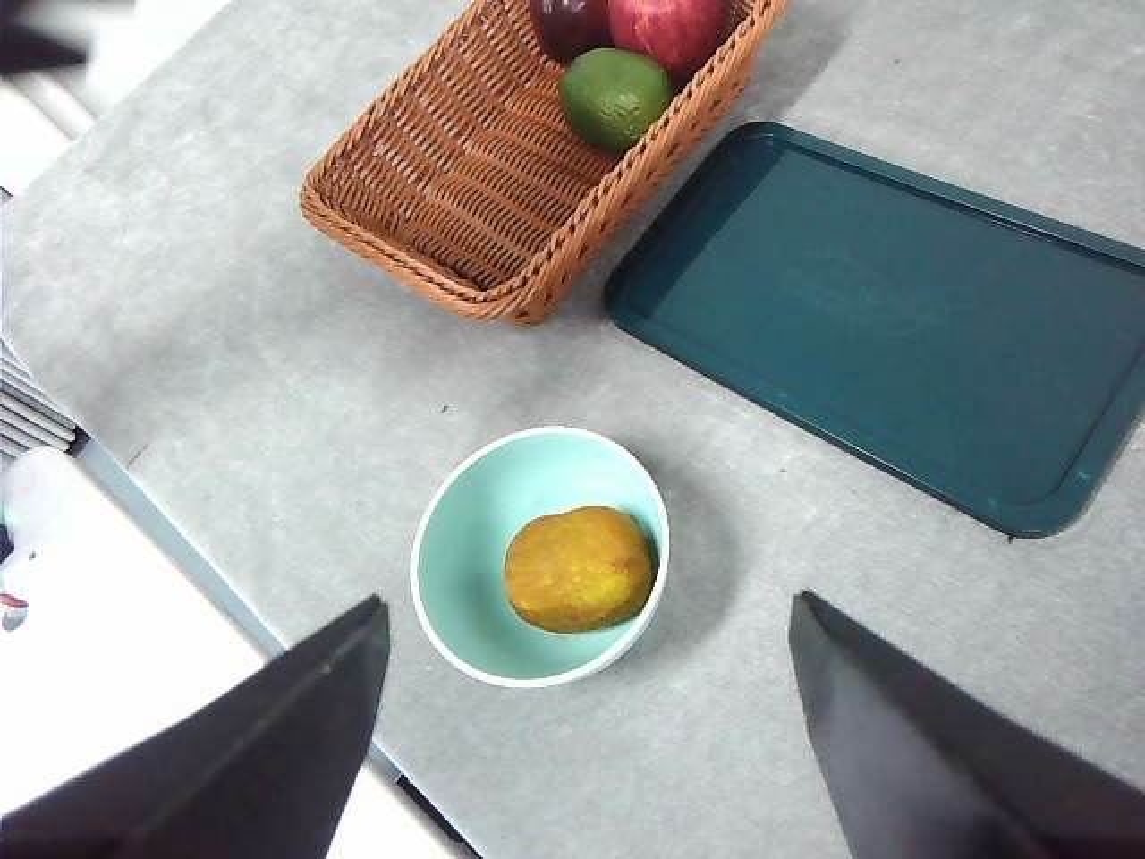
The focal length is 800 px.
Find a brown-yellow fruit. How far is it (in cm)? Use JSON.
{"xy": [580, 569], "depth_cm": 36.2}
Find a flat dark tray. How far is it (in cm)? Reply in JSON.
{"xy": [895, 321], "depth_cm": 41.8}
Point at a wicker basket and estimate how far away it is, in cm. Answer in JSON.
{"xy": [500, 170], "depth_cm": 53.6}
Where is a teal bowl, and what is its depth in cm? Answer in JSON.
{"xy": [467, 559], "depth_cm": 39.3}
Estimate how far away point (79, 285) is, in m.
0.613
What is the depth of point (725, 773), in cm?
34.9
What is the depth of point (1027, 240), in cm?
41.9
